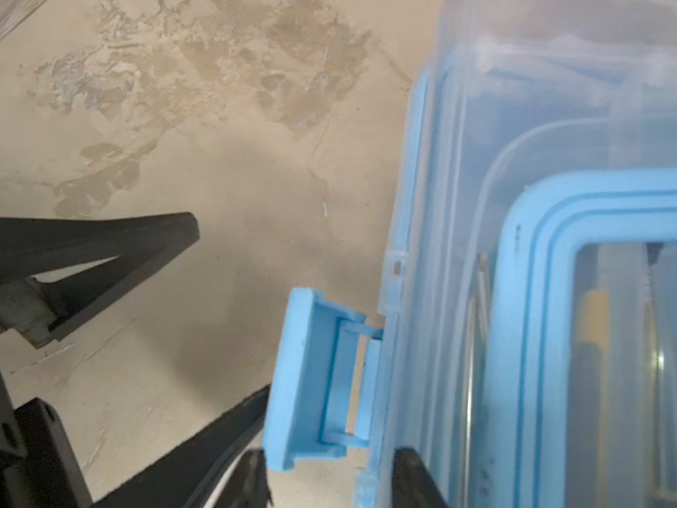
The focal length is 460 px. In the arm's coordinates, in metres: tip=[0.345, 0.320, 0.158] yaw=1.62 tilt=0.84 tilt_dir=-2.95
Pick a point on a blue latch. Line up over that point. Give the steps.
Blue latch: pixel (325, 328)
Spot straight below the gripper: (354, 454)
Error right in the image ≈ -0.008 m
Error up in the image ≈ 0.036 m
Image right, in the arm's axes = (cos(yaw), sin(yaw)) = (cos(1.62), sin(1.62)) = (-0.049, 0.999)
Image up, in the arm's axes = (-sin(yaw), cos(yaw)) = (-0.999, -0.049)
Move = error right × image right + error up × image up = -0.008 × (-0.049, 0.999) + 0.036 × (-0.999, -0.049) = (-0.036, -0.010) m
New position = tip + move = (0.345, 0.320) + (-0.036, -0.010) = (0.309, 0.310) m
Distance to move = √((-0.036)² + (-0.010)²) = 0.037 m
Lined up to begin with (within 0.02 m)? 0.037 ≥ 0.02, so no
